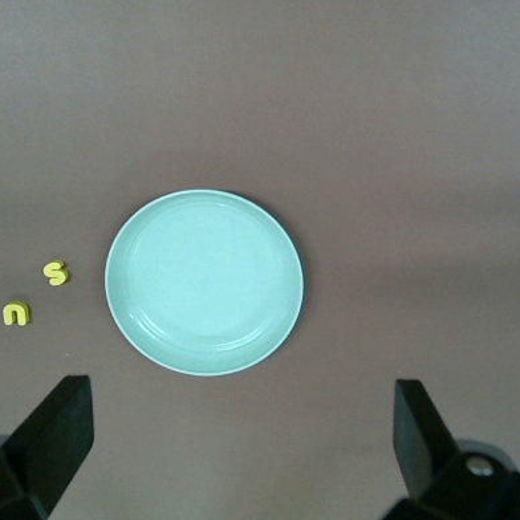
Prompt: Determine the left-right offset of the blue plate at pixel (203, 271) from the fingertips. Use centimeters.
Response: Maybe 6.7 cm to the left.

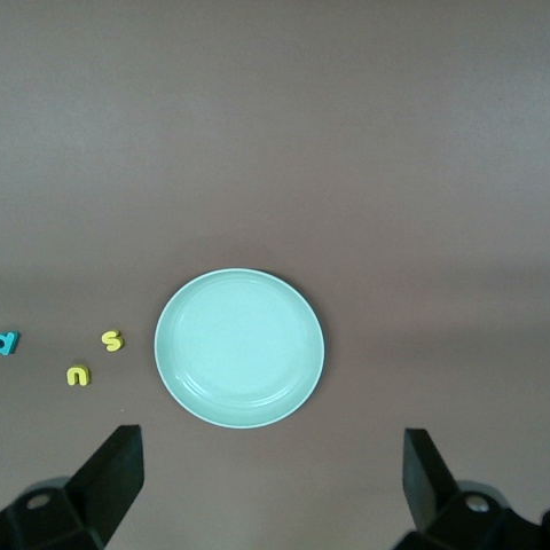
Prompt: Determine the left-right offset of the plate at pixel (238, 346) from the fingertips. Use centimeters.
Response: Maybe 6.7 cm to the left.

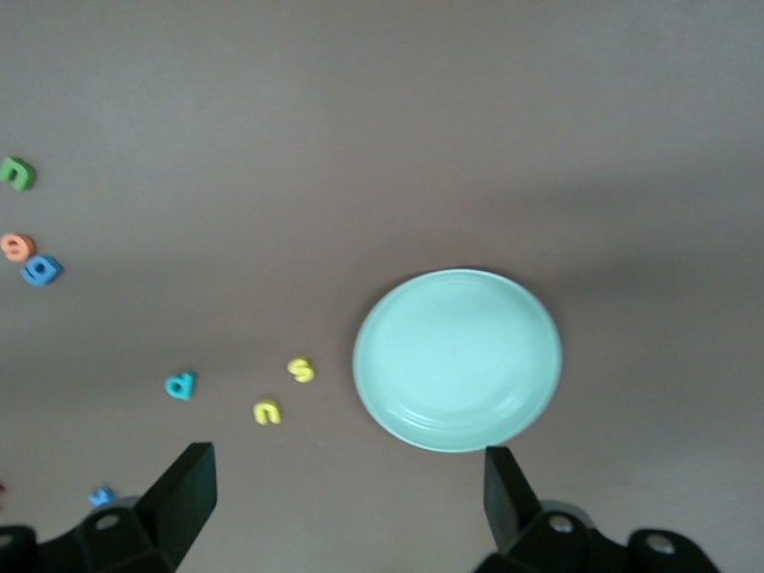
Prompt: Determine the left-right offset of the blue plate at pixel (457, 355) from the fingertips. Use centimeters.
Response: Maybe 8.8 cm to the right.

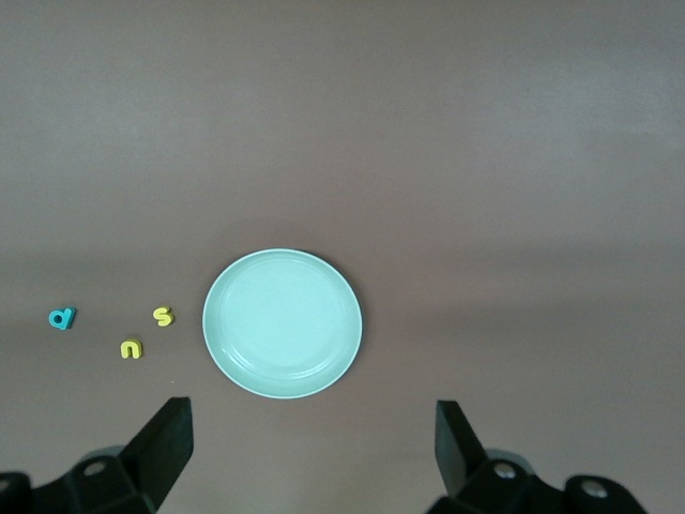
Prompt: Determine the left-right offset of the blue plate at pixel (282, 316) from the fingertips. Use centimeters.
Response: Maybe 6.7 cm to the left.

